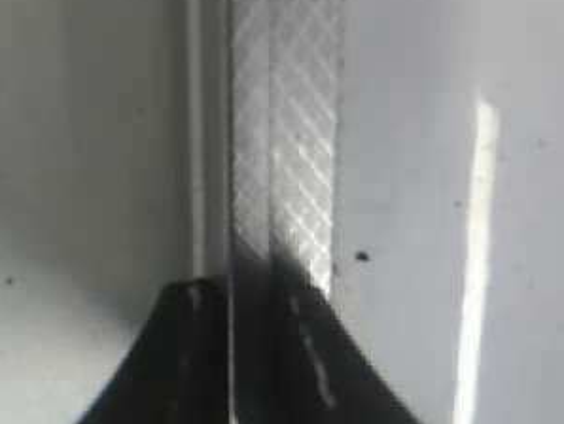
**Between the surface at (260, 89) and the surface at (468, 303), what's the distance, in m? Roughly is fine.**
0.05 m

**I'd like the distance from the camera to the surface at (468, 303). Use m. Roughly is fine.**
0.13 m

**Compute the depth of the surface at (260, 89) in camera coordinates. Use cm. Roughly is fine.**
10 cm

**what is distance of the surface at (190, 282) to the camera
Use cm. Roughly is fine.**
12 cm

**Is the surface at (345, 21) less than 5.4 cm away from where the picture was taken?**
no

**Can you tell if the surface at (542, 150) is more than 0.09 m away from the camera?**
yes

